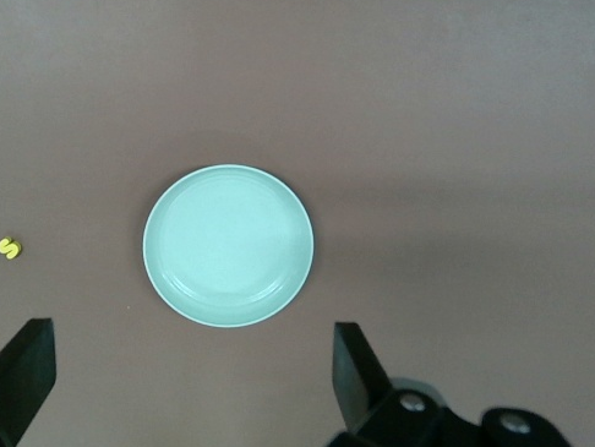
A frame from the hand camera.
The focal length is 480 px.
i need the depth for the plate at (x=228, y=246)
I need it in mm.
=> 571
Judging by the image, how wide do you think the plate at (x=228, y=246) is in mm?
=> 197
